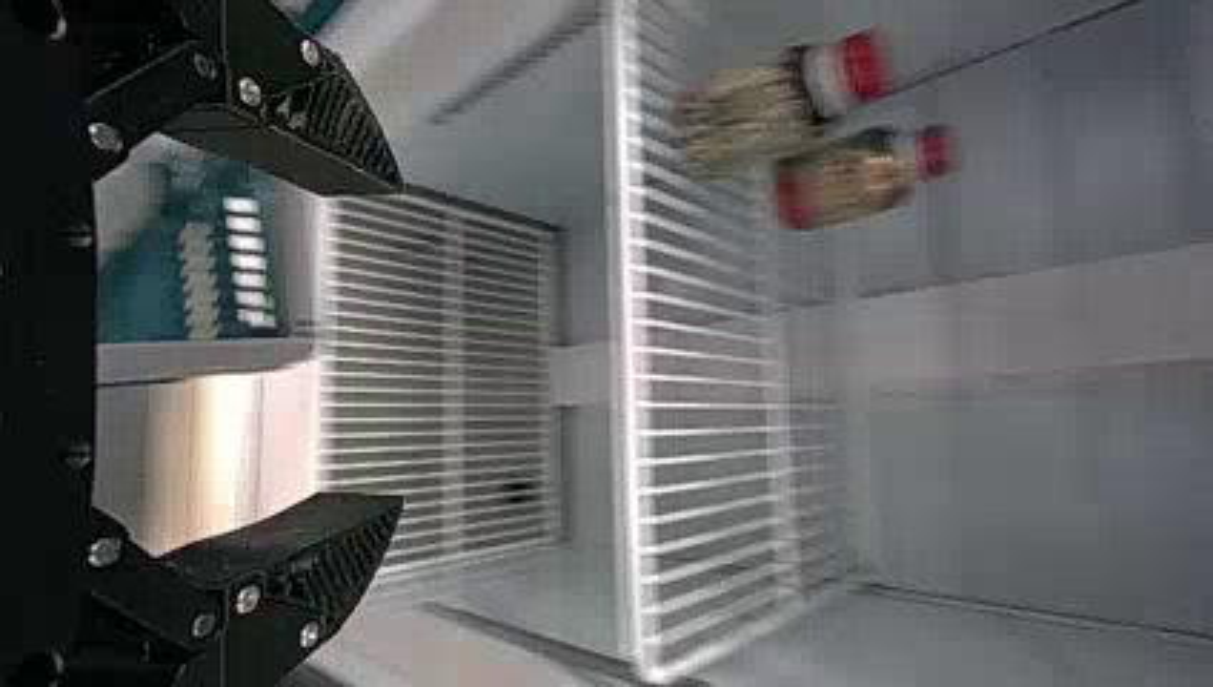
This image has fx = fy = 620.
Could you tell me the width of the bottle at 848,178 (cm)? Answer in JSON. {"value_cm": 5.6}
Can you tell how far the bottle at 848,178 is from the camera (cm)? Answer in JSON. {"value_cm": 47.1}
